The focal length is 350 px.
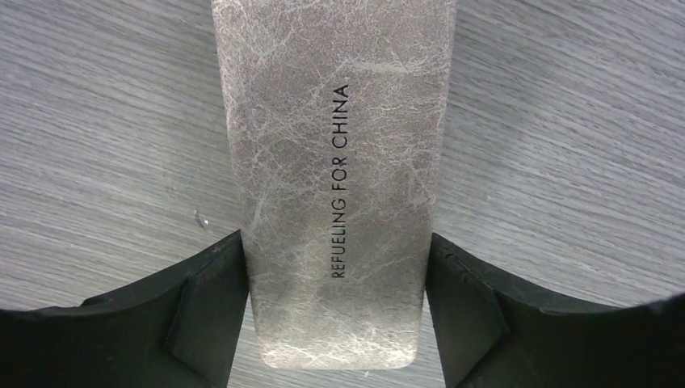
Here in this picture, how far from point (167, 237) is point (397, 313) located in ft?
0.349

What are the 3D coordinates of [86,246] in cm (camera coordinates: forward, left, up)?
(15.9, 11.8, -2.3)

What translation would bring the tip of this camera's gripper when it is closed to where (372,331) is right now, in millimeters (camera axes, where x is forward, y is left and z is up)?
(-17, -14, -34)

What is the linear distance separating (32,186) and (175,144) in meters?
0.068

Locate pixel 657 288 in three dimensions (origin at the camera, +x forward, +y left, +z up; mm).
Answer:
(166, -152, -45)

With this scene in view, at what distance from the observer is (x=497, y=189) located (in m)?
0.146

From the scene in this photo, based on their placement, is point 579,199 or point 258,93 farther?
point 579,199

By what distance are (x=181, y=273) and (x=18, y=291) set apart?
0.461ft

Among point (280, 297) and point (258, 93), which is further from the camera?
point (280, 297)

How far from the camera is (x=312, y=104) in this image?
102 mm

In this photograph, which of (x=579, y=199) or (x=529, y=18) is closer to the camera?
(x=529, y=18)

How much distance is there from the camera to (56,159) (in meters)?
0.142

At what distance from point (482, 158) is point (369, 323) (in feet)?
0.259

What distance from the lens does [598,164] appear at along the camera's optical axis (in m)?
0.141

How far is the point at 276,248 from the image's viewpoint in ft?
0.392

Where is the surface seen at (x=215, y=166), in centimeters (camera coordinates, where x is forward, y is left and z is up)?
(14.3, 5.2, 1.2)

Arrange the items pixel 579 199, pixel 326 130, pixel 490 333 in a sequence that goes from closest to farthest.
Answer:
pixel 490 333 → pixel 326 130 → pixel 579 199

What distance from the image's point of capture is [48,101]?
0.436 ft

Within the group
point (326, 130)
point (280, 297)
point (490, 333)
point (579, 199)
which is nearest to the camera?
point (490, 333)

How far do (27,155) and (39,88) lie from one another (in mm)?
30

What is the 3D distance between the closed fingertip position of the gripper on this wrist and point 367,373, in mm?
92

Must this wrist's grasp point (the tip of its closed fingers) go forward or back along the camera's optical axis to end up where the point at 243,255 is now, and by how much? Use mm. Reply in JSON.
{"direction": "back", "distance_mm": 20}

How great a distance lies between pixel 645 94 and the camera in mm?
130

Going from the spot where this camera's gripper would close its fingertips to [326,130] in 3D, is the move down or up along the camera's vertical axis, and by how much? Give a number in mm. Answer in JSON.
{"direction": "up", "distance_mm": 37}

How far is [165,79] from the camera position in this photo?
0.129 meters

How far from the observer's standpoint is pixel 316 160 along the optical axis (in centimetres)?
10.8

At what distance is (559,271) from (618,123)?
7.0cm
